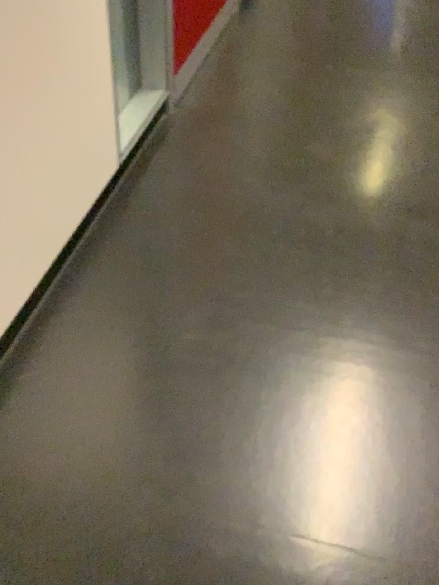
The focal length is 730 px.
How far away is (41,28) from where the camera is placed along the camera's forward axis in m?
1.40

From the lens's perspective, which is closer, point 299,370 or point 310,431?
point 310,431

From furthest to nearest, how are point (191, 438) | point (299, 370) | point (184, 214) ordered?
point (184, 214), point (299, 370), point (191, 438)

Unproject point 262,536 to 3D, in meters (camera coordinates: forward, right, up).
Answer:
(1.28, 0.07, -0.42)

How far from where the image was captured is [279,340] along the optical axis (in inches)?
64.1

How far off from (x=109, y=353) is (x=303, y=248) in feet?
1.94

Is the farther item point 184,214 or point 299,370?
point 184,214

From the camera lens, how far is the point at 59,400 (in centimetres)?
148

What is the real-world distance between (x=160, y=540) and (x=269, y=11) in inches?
99.8

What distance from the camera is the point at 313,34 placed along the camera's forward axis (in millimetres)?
2955

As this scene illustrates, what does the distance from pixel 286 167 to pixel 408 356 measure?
0.80 m

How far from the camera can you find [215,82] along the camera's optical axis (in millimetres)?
2611

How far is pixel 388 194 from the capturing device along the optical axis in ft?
6.78

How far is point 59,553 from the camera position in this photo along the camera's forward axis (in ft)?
4.08

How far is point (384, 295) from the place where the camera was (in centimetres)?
174

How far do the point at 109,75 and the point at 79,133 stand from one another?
26 cm

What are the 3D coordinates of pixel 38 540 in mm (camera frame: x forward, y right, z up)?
(1261, -306, -417)

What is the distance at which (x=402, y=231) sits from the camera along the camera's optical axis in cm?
194

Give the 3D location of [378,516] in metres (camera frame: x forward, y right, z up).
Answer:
(1.31, 0.28, -0.39)

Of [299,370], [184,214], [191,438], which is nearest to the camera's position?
[191,438]

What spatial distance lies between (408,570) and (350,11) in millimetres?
2602

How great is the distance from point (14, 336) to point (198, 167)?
2.78 ft
